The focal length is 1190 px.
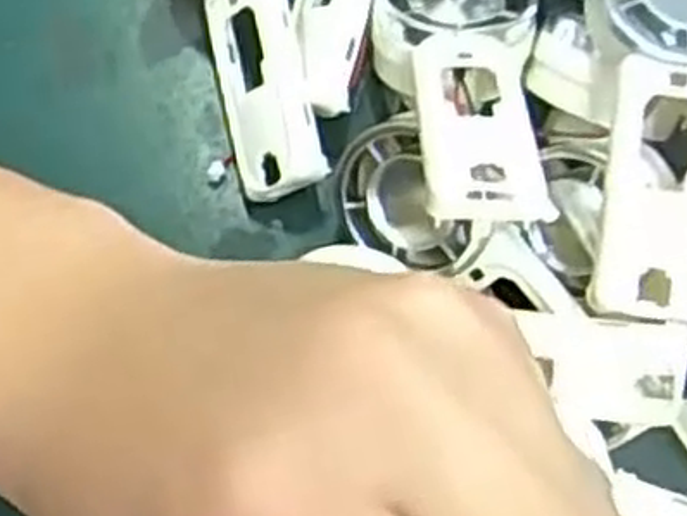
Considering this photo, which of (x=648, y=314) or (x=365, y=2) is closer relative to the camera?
(x=648, y=314)

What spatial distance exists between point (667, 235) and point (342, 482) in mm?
143

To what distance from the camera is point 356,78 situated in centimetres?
30.5

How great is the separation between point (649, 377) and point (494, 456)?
0.396 ft

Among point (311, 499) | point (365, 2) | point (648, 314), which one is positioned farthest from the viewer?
point (365, 2)

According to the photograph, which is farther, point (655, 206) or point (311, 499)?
point (655, 206)

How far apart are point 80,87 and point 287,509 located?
198mm

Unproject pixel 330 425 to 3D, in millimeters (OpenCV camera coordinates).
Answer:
(-2, 20, 145)

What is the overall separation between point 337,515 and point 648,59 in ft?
0.526

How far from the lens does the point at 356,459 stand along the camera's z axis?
144 millimetres

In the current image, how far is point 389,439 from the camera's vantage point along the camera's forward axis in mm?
146

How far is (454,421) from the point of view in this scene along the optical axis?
5.98 inches

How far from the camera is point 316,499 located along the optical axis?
5.53 inches

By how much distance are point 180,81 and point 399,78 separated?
0.205 ft

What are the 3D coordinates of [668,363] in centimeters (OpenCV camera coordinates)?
(6.9, 2.3, 26.2)

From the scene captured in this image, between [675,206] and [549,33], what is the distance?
0.060 metres

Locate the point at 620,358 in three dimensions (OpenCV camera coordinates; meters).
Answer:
(0.060, 0.022, 0.267)

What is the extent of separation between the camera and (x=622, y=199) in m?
0.265

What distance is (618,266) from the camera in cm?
26.2

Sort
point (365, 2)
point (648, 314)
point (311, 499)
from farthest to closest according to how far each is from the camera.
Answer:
1. point (365, 2)
2. point (648, 314)
3. point (311, 499)

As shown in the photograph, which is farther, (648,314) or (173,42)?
(173,42)

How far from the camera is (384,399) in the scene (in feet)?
0.487

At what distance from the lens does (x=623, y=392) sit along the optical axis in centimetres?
26.6
